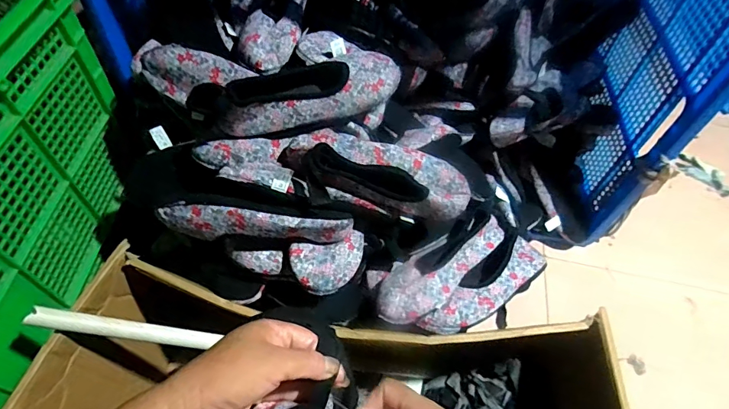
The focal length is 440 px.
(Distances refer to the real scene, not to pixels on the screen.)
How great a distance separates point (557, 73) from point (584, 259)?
44.9cm

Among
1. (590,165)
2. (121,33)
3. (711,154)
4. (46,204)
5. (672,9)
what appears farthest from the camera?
(711,154)

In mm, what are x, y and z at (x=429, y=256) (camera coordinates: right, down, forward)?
(102, 83, 695)

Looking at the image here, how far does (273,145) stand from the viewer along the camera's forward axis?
62.3 centimetres

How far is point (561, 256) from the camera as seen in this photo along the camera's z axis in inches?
42.74

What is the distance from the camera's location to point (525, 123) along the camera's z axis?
0.821 meters

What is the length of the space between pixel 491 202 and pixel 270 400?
55.0cm

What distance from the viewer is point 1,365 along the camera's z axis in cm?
59.9

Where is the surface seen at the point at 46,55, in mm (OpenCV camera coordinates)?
(-458, -215, 630)

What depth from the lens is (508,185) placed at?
0.962 meters

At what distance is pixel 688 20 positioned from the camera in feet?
2.659

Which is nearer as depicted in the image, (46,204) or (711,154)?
(46,204)

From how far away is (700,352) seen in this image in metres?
0.993

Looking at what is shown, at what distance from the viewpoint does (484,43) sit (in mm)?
914

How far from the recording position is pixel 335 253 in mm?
616

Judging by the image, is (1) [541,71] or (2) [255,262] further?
(1) [541,71]

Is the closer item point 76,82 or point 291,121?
point 291,121

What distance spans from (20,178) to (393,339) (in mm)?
564

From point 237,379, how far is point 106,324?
0.383 m

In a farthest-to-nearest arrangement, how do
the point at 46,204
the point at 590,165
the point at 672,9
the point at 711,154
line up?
the point at 711,154
the point at 590,165
the point at 672,9
the point at 46,204

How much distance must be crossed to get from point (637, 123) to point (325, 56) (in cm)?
68.5

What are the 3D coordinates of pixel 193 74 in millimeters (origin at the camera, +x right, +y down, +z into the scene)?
(-245, -187, 630)

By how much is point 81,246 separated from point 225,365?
59.4cm
